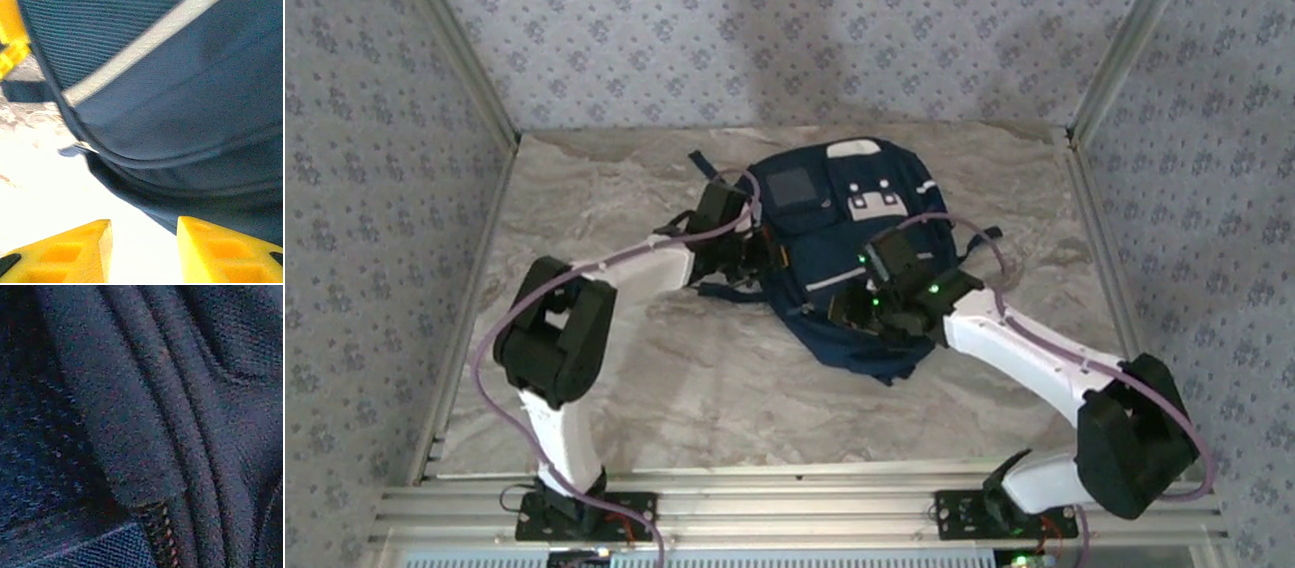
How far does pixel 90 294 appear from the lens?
74mm

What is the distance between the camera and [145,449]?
0.251 ft

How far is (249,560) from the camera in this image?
8.5 cm

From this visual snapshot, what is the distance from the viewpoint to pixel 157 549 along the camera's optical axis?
0.080 meters

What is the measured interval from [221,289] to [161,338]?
18 mm

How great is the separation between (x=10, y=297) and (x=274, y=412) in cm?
5.4

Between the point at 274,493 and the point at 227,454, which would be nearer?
the point at 227,454

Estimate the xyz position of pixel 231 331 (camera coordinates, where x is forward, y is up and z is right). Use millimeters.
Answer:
(91, 17, 16)

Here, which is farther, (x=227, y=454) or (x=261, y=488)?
(x=261, y=488)

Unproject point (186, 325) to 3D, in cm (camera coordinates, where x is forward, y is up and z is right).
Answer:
(8.2, 1.6, 0.7)

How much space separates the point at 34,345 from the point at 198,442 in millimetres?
36

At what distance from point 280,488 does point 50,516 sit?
49 millimetres

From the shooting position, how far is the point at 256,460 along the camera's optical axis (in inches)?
4.00

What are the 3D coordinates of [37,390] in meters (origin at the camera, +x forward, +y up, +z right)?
(0.096, 0.006, -0.019)

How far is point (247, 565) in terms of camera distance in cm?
8.5

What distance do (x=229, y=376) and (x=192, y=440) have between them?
0.067 ft

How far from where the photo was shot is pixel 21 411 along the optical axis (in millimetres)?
95

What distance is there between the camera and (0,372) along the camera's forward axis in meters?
0.092

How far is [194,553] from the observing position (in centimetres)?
8.0
